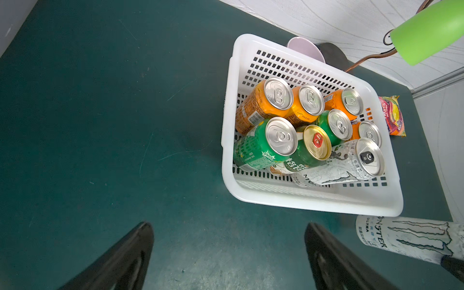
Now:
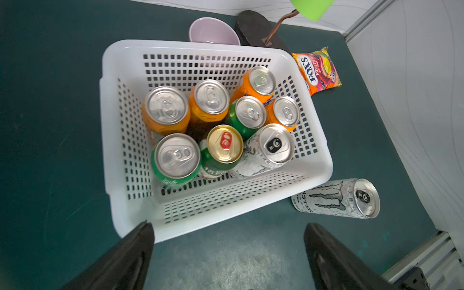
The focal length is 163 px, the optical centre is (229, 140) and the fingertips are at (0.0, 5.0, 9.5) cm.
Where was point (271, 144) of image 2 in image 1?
[365, 155]
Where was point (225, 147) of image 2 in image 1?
[316, 145]
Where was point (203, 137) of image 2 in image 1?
[298, 130]
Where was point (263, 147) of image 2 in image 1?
[358, 155]
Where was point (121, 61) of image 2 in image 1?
[244, 49]
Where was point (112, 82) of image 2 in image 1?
[237, 62]
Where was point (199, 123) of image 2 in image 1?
[292, 119]
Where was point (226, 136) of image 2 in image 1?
[318, 136]
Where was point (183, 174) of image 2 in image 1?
[281, 153]
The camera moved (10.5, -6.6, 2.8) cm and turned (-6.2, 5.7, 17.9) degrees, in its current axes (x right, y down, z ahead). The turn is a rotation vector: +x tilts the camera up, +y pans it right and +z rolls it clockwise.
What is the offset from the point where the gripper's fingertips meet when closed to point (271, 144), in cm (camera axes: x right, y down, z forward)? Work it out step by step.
Match in image 1: (365, 155)
Lens distortion: small
With the camera's turn undone = (365, 155) rotated by (6.2, -5.7, -17.9) degrees = (336, 100)
Disparity in x = 336 - 271 = 65 px
Pixels from centre = 336 - 229 = 107 px
Depth = (focal length * move right - pixels from centre * move ahead) / disparity = (163 * 10.5 - 107 * 2.8) / 65 = (1711.5 - 299.6) / 65 = 1411.9 / 65 = 21.7 cm
Right of the camera = (x - centre x) * depth / focal length = (271 - 229) * 21.7 / 163 = 5.6 cm
Down from the camera = (y - centre y) * depth / focal length = (144 - 140) * 21.7 / 163 = 0.5 cm
Offset = (right, down, depth) - fingertips = (5.6, 0.5, 21.7) - (0.0, 5.0, 9.5) = (5.6, -4.5, 12.2) cm
Between the fingers? no
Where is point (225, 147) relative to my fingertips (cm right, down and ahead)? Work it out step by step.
Match in image 1: (316, 145)
Lens distortion: small
With the camera's turn undone = (316, 145) rotated by (6.2, -5.7, -17.9) degrees = (292, 104)
Disparity in x = 292 - 225 = 67 px
Pixels from centre = 292 - 229 = 63 px
Depth = (focal length * move right - pixels from centre * move ahead) / disparity = (163 * 10.5 - 63 * 2.8) / 67 = (1711.5 - 176.4) / 67 = 1535.1 / 67 = 22.9 cm
Right of the camera = (x - centre x) * depth / focal length = (225 - 229) * 22.9 / 163 = -0.6 cm
Down from the camera = (y - centre y) * depth / focal length = (147 - 140) * 22.9 / 163 = 1.0 cm
Offset = (right, down, depth) - fingertips = (-0.6, 1.0, 22.9) - (0.0, 5.0, 9.5) = (-0.6, -4.0, 13.4) cm
Between the fingers? no
